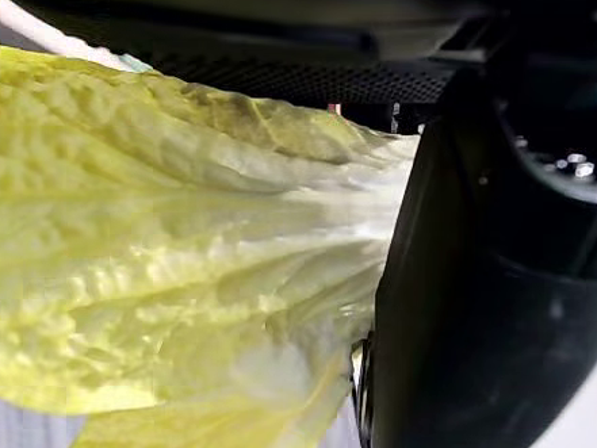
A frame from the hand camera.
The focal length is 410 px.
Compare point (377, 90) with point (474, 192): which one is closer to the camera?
point (474, 192)
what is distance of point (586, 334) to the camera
6 cm
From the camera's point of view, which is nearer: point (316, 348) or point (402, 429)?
point (402, 429)
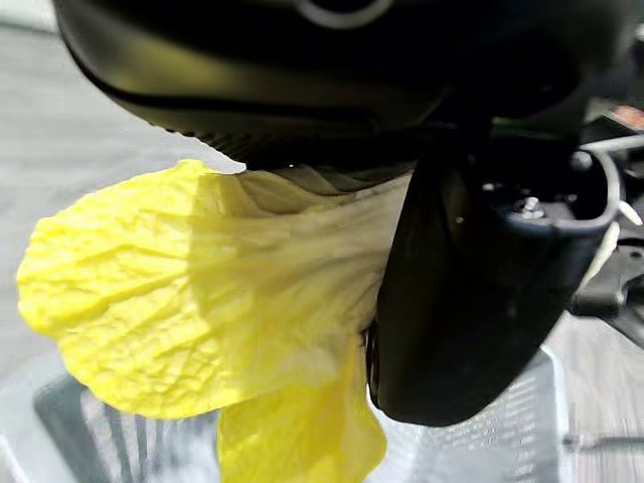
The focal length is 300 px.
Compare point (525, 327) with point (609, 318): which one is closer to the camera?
point (525, 327)
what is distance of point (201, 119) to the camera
6 cm
